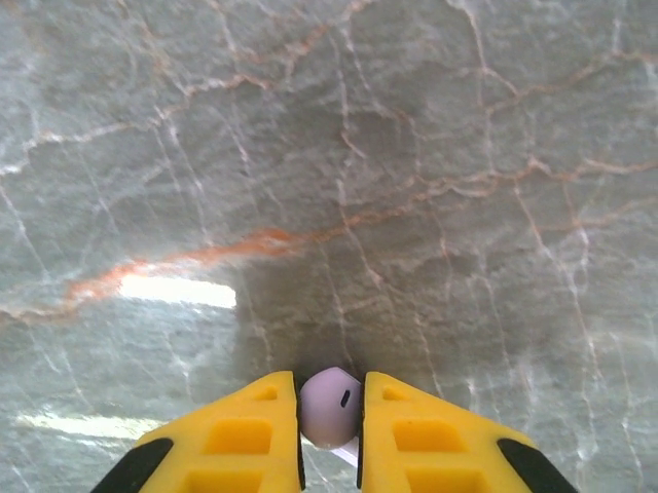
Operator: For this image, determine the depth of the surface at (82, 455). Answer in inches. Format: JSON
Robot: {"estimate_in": 4.1}
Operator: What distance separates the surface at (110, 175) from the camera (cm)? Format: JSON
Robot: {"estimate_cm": 8.0}
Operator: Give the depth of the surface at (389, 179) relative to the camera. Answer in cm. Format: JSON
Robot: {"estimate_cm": 7.9}
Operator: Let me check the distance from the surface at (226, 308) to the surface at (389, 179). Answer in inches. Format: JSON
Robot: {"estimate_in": 1.8}
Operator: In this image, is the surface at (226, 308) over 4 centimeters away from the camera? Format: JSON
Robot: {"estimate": true}
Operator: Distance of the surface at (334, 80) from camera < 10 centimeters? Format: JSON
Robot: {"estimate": true}
